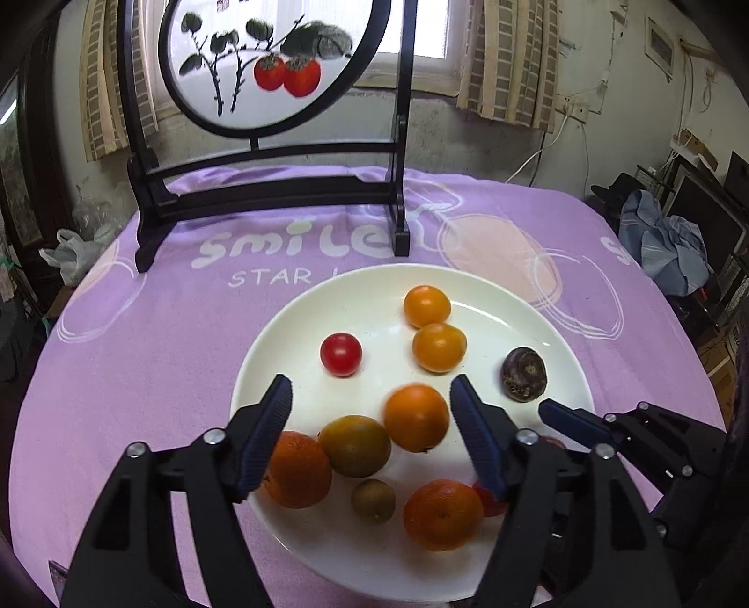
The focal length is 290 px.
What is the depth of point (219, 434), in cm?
7.2
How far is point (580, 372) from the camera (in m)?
0.179
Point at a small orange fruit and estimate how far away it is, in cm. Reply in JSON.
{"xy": [417, 416], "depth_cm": 14.3}
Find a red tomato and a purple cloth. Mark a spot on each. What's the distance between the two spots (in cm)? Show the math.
Red tomato: at (341, 349), depth ~ 19.5 cm
Purple cloth: at (144, 355), depth ~ 20.7 cm
Offset across the image ~ 19.3 cm
Depth offset = 20.7 - 19.5 = 1.2 cm
Distance = sqrt(offset across the image**2 + depth offset**2) = sqrt(19.3**2 + 1.2**2) = 19.3 cm
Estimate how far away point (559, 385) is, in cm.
19.0
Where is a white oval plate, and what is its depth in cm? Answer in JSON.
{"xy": [334, 535], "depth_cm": 12.7}
